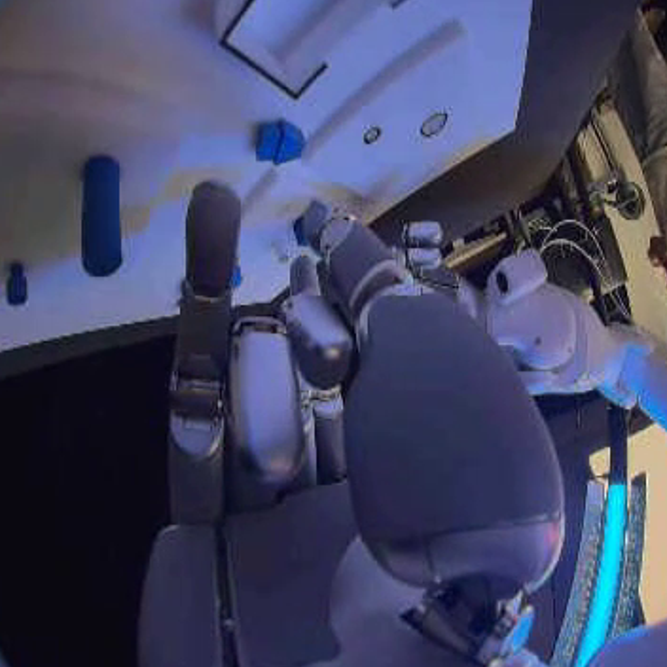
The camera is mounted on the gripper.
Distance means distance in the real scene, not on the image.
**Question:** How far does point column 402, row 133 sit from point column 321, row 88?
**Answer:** 73 millimetres

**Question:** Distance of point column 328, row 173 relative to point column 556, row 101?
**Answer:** 246 millimetres

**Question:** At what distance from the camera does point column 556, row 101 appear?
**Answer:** 152 millimetres

